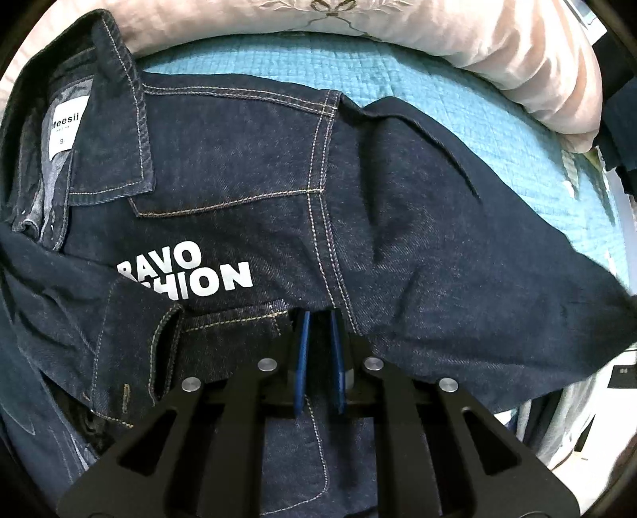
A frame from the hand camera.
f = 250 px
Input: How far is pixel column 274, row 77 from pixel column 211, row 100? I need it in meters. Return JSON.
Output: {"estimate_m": 0.052}
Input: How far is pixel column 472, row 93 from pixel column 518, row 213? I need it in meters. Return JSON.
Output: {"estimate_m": 0.154}
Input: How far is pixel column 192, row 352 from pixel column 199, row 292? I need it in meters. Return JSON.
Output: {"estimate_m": 0.031}
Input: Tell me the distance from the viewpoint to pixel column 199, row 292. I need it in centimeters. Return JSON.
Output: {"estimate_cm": 11.3}
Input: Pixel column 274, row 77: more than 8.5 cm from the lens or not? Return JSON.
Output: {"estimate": true}
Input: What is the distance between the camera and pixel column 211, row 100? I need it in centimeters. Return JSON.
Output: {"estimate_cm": 13.7}
